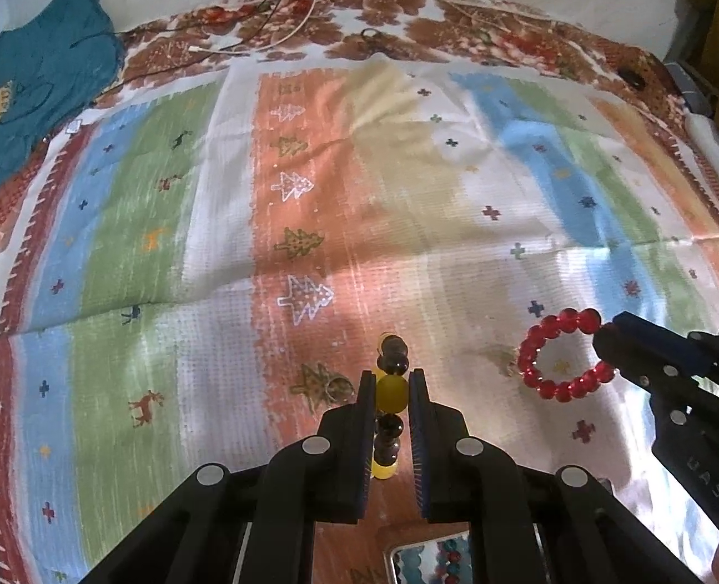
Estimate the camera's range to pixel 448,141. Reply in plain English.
0.369 m from the camera.
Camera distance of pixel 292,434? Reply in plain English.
Depth: 0.210 m.
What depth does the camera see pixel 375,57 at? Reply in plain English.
I'd say 0.474 m.
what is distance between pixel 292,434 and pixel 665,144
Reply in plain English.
Straight line: 0.915 m.
